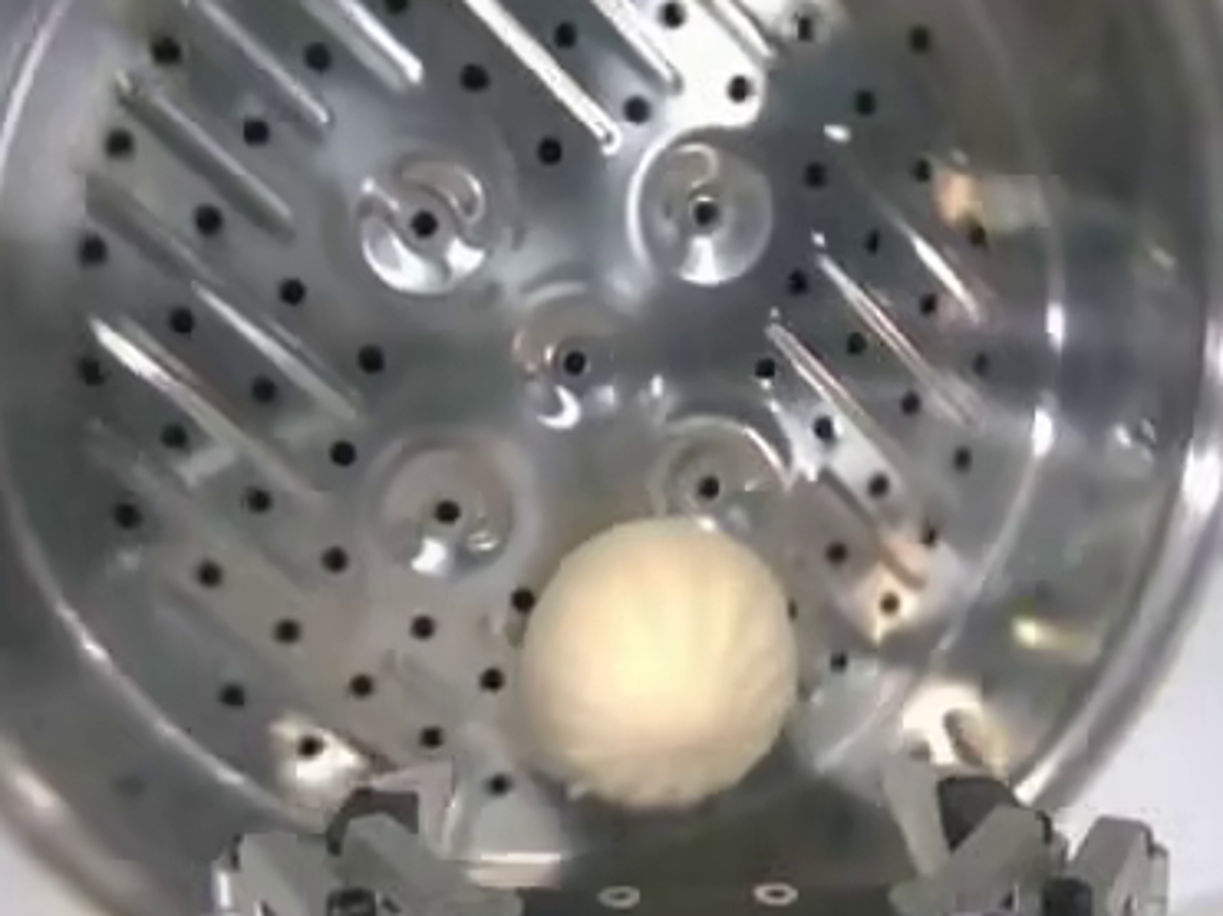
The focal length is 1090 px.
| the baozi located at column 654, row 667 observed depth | 24.7cm |
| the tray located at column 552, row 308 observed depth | 28.0cm |
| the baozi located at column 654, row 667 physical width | 7.0cm |
